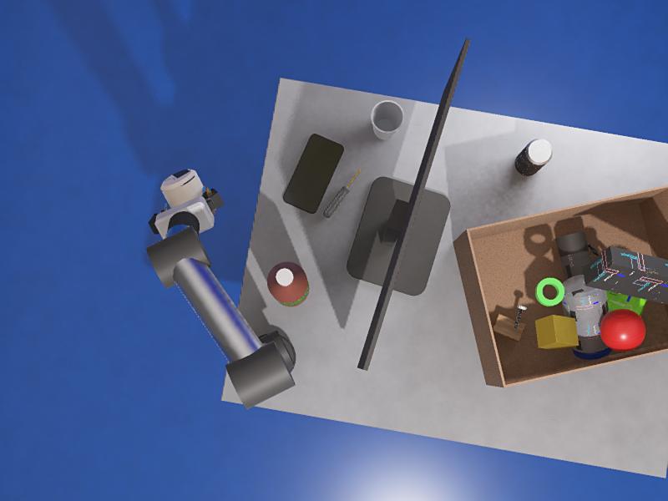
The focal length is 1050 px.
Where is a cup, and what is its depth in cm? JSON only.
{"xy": [387, 118], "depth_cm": 219.8}
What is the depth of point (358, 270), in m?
2.16
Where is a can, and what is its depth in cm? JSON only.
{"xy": [533, 157], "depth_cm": 206.0}
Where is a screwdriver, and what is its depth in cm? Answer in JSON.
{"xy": [338, 199], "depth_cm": 216.8}
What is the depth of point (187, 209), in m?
1.82
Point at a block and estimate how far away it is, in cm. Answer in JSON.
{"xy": [507, 327], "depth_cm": 212.5}
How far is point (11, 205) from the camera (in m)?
2.87
